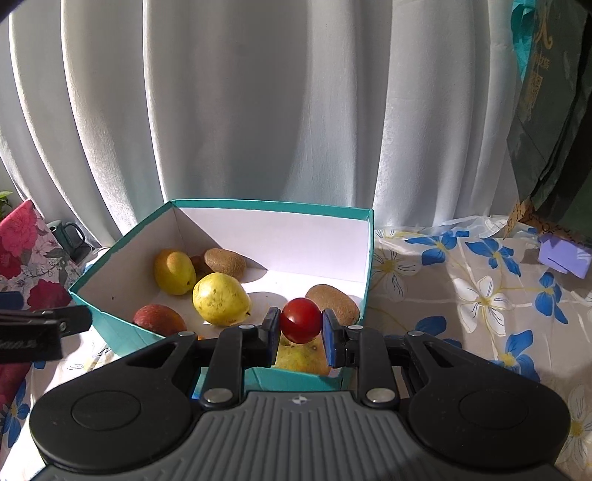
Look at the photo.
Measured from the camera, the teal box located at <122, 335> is 205 mm away.
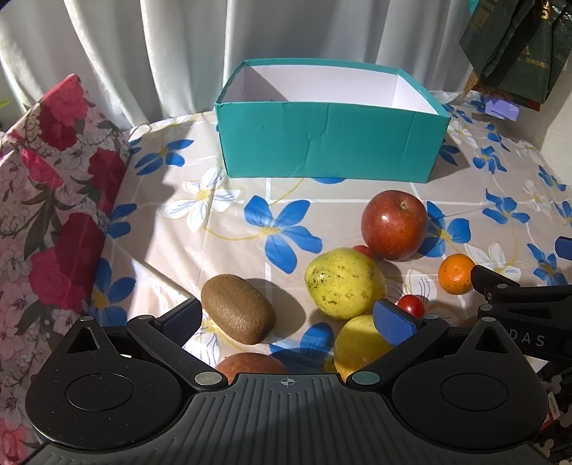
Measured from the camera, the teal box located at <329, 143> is 302 mm away.
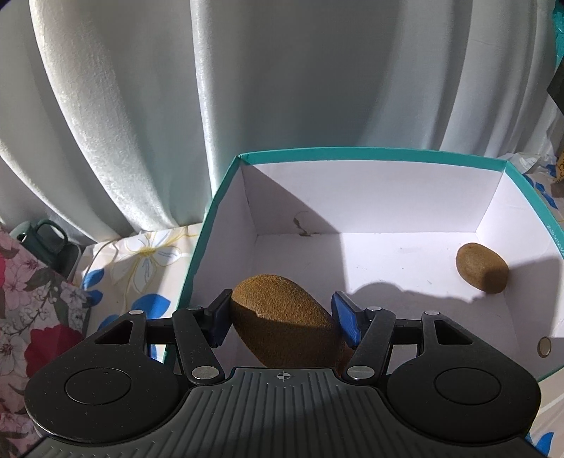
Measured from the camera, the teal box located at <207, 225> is 175 mm away.
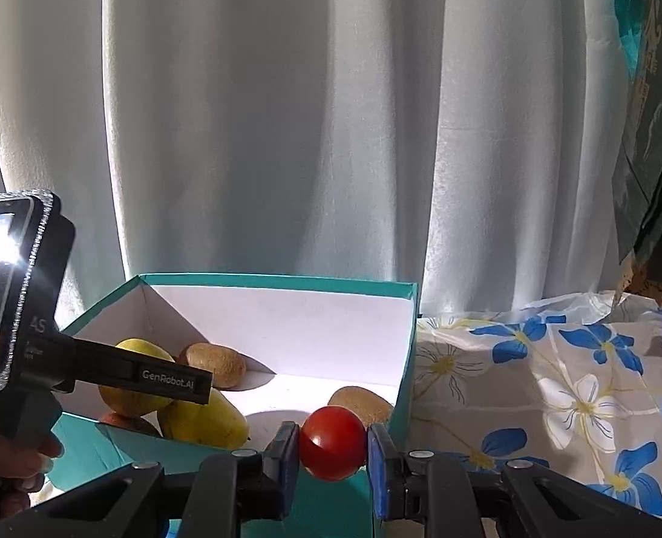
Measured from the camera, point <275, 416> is 387 mm away.
